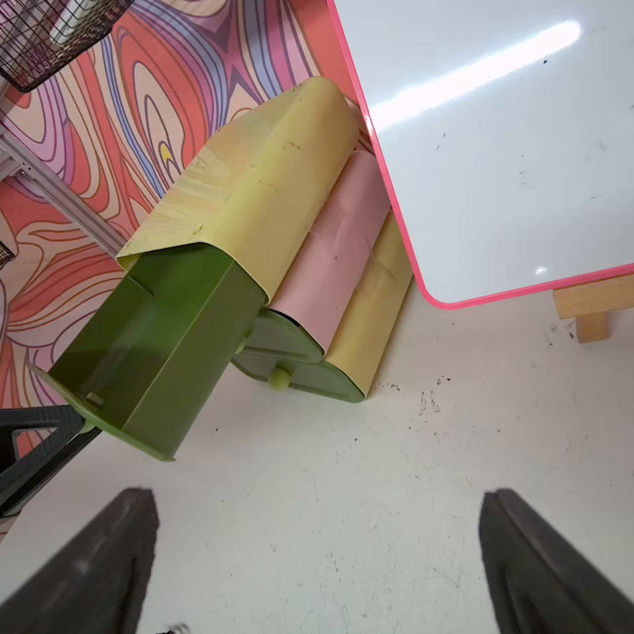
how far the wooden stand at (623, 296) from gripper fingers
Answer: ~273 millimeters
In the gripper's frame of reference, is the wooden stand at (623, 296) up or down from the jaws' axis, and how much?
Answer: 33 millimeters down
